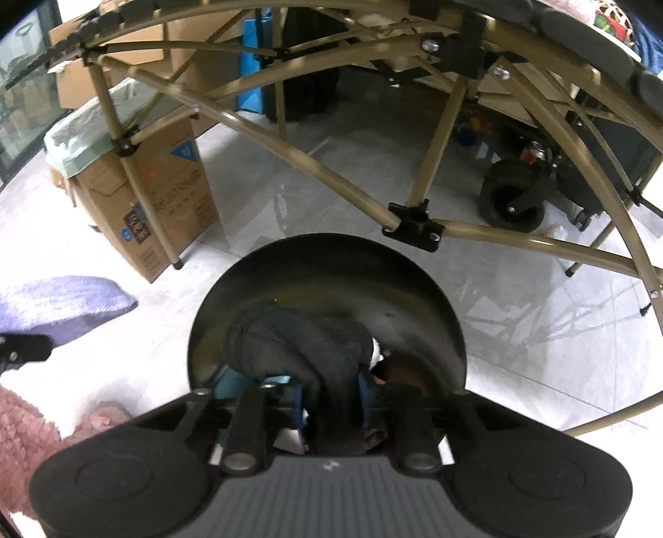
[INFO] estimated depth of the point at (230, 445) (metres): 0.06
[INFO] the point at (97, 246) depth value (metres): 0.61
[INFO] real distance the point at (214, 315) to the point at (97, 246) (metres): 0.64
